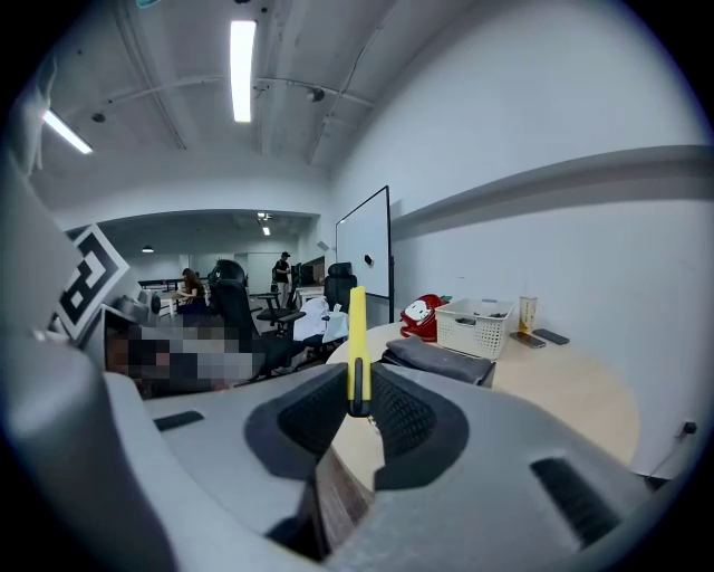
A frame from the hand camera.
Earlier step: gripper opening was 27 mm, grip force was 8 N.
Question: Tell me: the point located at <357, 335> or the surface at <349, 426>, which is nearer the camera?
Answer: the point located at <357, 335>

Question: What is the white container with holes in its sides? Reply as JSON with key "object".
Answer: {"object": "basket"}

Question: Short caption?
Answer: Gripper view of an office

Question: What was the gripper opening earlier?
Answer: 27 mm

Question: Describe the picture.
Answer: A fisheye view past a gripper shows a round-edged wooden table with a white basket and other items, with office chairs, a whiteboard and people in the room behind.

